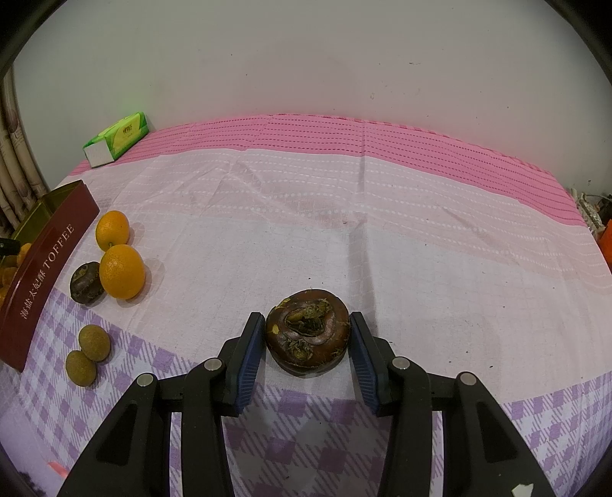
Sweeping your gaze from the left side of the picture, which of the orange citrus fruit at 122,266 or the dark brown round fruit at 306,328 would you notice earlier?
The orange citrus fruit.

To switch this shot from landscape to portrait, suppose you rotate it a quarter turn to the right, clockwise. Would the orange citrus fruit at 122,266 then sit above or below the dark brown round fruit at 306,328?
Above.

